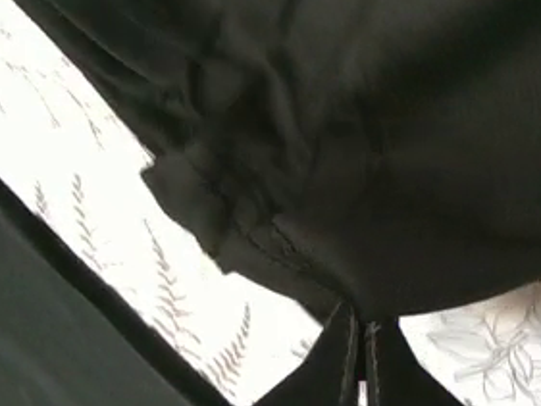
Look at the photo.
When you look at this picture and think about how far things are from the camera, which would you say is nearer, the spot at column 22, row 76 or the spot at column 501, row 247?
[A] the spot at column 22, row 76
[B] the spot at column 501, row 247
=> [B]
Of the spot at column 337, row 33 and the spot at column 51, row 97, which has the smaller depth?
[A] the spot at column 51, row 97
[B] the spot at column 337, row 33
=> [B]
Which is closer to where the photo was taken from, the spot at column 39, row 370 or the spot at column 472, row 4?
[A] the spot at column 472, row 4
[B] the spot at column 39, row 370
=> [A]
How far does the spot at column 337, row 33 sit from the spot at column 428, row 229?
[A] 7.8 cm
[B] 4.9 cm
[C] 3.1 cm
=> [B]
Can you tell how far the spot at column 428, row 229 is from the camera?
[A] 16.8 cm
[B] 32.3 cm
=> [A]
